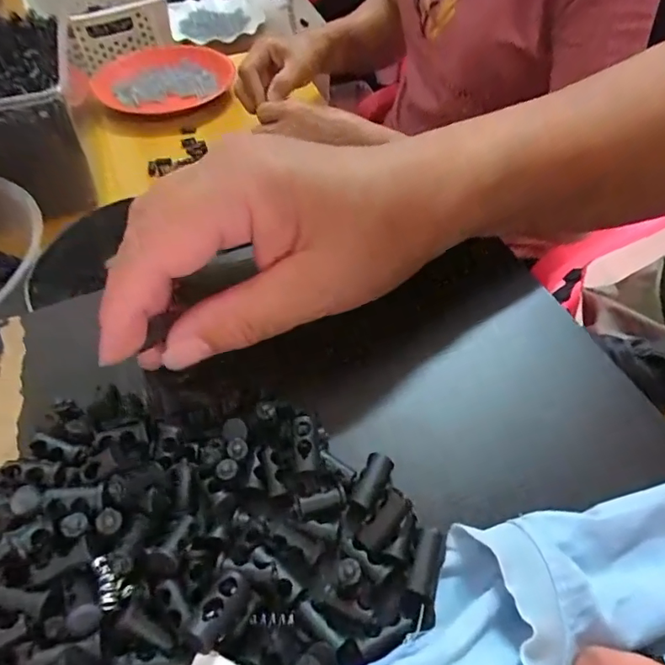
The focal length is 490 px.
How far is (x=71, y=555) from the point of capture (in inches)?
5.15

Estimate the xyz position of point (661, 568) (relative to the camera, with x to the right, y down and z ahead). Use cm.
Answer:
(9.5, 6.8, 14.2)

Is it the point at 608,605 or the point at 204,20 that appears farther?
the point at 204,20

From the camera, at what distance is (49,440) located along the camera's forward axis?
0.519ft

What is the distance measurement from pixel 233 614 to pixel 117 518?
1.62 inches

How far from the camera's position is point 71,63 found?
75.5 cm

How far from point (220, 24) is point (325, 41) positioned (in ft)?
1.41

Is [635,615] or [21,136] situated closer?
[635,615]

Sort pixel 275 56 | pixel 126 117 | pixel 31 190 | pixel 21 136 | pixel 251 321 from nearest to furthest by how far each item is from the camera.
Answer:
pixel 251 321 < pixel 21 136 < pixel 31 190 < pixel 275 56 < pixel 126 117

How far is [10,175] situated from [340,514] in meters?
0.52

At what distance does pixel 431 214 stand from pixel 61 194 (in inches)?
19.40

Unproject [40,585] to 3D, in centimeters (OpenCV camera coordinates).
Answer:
(-7.6, 6.6, 12.8)

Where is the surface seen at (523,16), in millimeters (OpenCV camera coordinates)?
(163, -270, 422)

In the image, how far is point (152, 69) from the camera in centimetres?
74.8

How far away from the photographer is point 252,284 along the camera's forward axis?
0.537 ft

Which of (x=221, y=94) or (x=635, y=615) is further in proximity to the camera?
(x=221, y=94)

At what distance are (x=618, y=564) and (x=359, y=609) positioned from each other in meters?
0.07

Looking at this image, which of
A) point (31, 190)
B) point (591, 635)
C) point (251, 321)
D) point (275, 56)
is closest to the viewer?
point (591, 635)

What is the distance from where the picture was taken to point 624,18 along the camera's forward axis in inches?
14.47

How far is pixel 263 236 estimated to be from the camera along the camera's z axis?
15.3 cm

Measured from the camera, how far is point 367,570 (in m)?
0.14

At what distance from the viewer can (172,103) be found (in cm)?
68.5

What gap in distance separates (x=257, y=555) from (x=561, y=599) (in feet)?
0.27
